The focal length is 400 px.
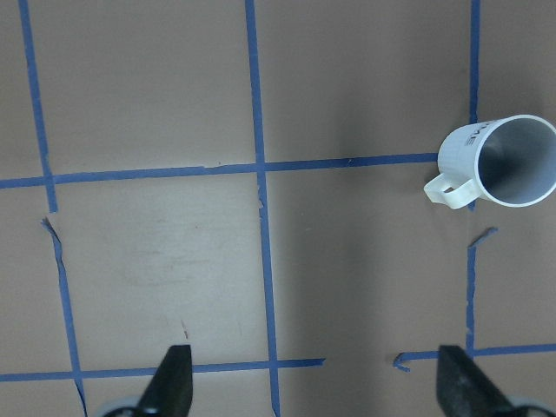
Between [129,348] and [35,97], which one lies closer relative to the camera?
[35,97]

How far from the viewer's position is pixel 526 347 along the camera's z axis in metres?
0.49

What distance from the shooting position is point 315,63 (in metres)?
0.43

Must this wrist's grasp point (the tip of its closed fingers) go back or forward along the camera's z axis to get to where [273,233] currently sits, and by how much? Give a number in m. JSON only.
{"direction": "forward", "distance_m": 0.302}

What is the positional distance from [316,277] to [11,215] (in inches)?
13.97

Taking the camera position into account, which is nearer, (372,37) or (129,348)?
(372,37)

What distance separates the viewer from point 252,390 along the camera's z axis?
493 millimetres

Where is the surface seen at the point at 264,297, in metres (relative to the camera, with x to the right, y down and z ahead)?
(-0.019, 0.103, 0.475)

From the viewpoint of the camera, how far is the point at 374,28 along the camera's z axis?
1.409 feet

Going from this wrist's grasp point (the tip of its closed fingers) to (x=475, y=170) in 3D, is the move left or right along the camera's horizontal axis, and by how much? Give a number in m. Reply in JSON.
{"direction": "right", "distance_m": 0.163}

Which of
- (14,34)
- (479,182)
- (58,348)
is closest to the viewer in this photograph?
(479,182)

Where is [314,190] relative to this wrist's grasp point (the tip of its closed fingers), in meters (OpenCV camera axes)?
(0.026, -0.079, 0.295)

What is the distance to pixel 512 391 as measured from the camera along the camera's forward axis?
1.631ft

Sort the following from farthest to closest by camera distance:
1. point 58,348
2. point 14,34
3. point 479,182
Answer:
point 58,348
point 14,34
point 479,182

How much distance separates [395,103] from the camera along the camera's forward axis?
0.44 metres

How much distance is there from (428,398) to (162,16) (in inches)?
21.28

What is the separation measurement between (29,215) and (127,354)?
19.7 cm

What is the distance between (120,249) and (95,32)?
0.778 feet

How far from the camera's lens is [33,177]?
0.45m

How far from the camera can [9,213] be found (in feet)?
1.49

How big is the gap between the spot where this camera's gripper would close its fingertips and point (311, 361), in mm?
352

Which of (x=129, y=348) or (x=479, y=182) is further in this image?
(x=129, y=348)

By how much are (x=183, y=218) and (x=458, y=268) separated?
12.77 inches

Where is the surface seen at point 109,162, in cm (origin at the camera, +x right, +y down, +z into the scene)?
(-18.9, -5.3, 44.8)

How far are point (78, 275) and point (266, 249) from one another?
0.722 ft

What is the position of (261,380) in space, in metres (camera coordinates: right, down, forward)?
(-0.023, 0.208, 0.491)

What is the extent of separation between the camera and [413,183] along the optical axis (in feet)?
1.50
